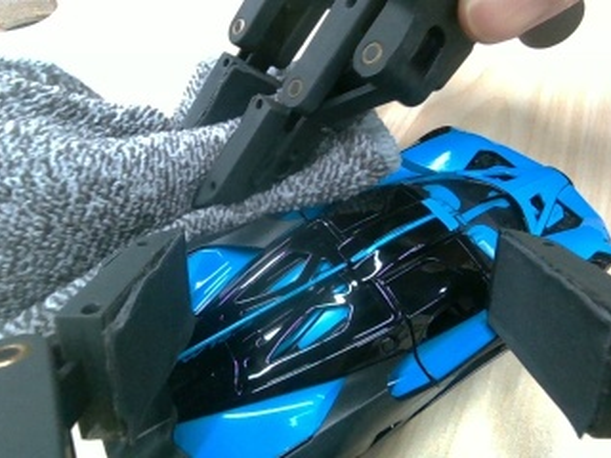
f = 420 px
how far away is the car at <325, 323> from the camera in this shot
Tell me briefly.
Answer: 9.1 cm from the camera.
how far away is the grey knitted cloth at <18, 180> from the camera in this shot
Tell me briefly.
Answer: 9.6 cm from the camera.
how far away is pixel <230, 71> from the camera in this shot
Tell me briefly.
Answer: 11.9 cm from the camera.
